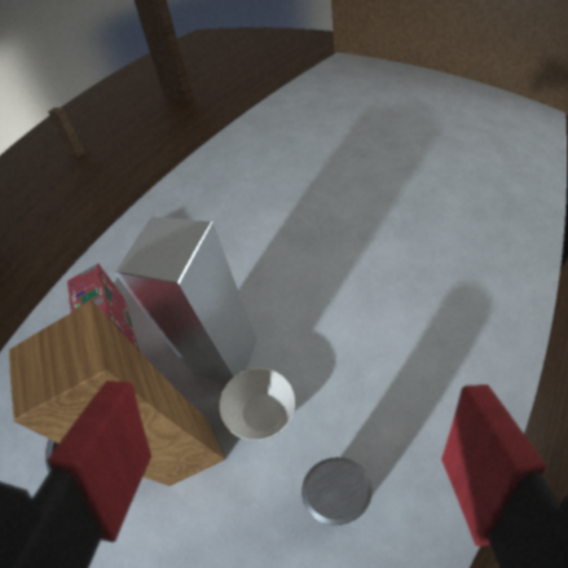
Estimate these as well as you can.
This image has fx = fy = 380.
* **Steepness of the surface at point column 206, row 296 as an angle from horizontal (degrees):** 90
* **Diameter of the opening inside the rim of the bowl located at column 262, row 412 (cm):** 8.1
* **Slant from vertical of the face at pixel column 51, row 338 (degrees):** 90
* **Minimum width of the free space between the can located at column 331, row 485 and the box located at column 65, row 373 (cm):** 10.6
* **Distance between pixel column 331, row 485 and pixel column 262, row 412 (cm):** 18.0
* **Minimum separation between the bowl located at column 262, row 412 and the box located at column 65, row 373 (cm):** 2.2
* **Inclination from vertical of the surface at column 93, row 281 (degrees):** 89
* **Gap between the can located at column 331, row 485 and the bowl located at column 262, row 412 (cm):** 6.4
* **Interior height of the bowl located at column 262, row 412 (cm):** 3.3
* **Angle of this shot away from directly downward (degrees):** 38
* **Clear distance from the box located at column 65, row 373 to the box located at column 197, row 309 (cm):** 5.0
